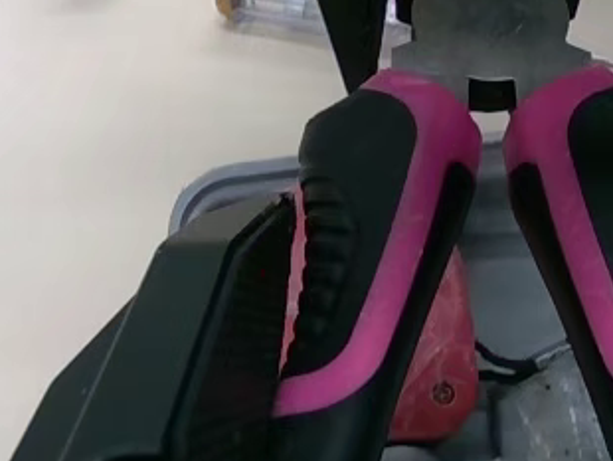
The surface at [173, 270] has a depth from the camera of 7.0 centimetres.
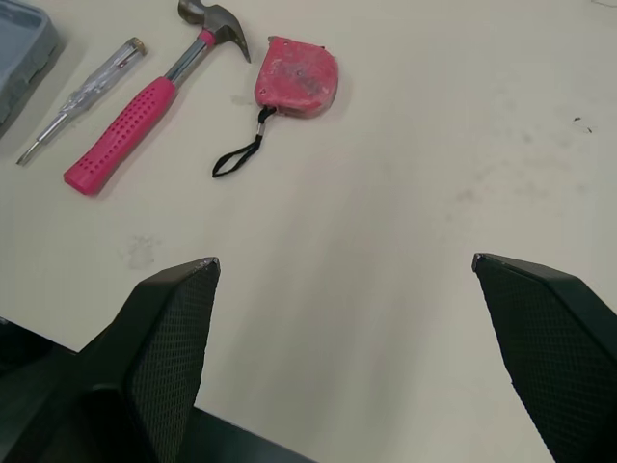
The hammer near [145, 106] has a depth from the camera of 27.8 centimetres.
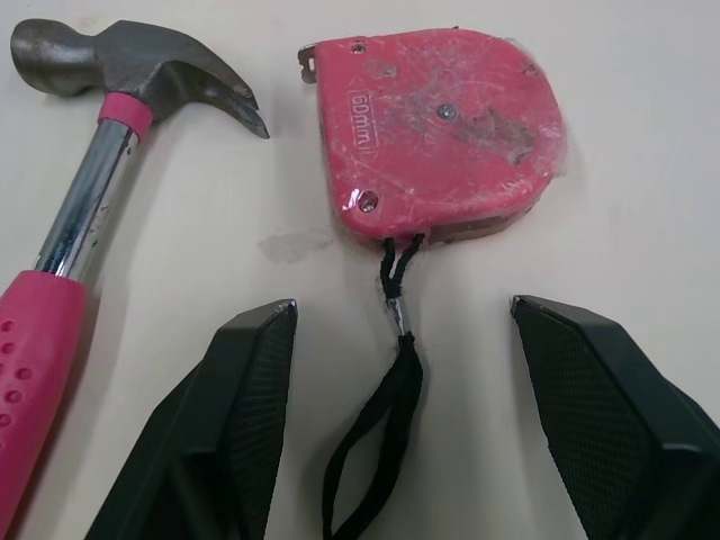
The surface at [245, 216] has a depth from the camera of 12.2 centimetres.
